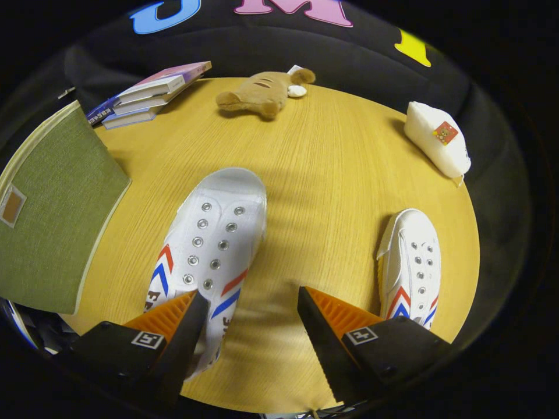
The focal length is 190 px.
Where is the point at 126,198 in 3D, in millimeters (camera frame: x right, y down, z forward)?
(-223, -21, 215)

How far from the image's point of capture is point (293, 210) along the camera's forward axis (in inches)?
8.86

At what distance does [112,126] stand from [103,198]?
1.021 feet

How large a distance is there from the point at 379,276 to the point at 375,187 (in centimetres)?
14.4

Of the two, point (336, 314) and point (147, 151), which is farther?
point (147, 151)

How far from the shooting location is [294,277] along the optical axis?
0.184 metres

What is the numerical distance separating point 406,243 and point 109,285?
0.356 meters

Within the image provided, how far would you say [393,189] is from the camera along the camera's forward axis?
0.258m

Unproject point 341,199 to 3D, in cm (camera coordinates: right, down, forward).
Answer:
(8.1, -1.5, 23.8)

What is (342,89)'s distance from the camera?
1.662 feet

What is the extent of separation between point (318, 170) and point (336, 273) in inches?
6.26

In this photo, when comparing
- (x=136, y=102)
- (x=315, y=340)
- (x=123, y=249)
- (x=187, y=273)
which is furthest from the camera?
(x=136, y=102)

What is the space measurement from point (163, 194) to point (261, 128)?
0.209 metres

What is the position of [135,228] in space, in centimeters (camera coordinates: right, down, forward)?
(-18.2, 2.7, 19.3)

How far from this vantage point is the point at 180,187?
0.230 meters

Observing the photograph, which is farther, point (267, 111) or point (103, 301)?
point (267, 111)

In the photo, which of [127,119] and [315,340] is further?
[127,119]

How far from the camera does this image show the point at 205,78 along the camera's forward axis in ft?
1.674

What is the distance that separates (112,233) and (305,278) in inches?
10.19

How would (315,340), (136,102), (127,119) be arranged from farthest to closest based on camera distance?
(127,119) → (136,102) → (315,340)

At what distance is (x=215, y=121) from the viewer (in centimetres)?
31.9

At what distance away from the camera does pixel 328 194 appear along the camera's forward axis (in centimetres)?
24.2

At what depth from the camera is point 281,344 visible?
14.5 cm
